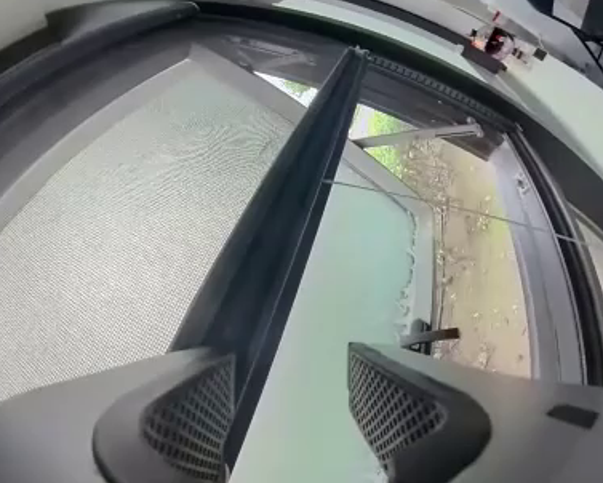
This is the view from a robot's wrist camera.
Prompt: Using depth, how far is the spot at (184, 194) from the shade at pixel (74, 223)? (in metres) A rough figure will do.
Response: Around 0.17 m, point to point.

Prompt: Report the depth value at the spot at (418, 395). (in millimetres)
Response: Close to 66 mm.

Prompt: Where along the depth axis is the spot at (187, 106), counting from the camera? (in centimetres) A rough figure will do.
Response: Around 42 cm.

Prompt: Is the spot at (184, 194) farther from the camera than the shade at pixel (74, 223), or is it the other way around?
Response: The spot at (184, 194), I'd say.

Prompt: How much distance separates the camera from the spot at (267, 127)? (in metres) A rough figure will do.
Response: About 0.51 m from the camera.

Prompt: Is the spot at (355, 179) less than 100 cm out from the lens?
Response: yes

